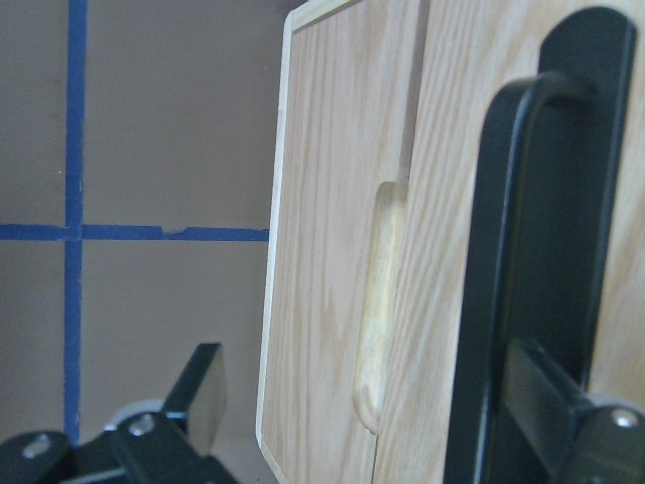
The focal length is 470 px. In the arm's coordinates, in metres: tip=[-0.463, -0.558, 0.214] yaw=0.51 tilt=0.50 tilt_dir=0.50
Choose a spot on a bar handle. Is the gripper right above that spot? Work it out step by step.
Bar handle: at (479, 304)
Going straight down, the gripper lands at: (212, 241)
Gap right in the picture ≈ 0.023 m
Gap up in the picture ≈ 0.022 m (measured in the arm's xy plane; from this camera angle, the point appears below the landing spot)
Picture right, in the arm's axes = (cos(yaw), sin(yaw)) = (cos(0.51), sin(0.51)) = (0.873, 0.488)
Picture up, in the arm's axes = (-sin(yaw), cos(yaw)) = (-0.488, 0.873)
Move = gap right × picture right + gap up × picture up = 0.023 × (0.873, 0.488) + 0.022 × (-0.488, 0.873) = (0.009, 0.030) m
Target = tip + move = (-0.463, -0.558) + (0.009, 0.030) = (-0.454, -0.528) m
Distance to move = √(0.009² + 0.030²) = 0.031 m
Lined up (within 0.02 m)? 0.031 ≥ 0.02, so no
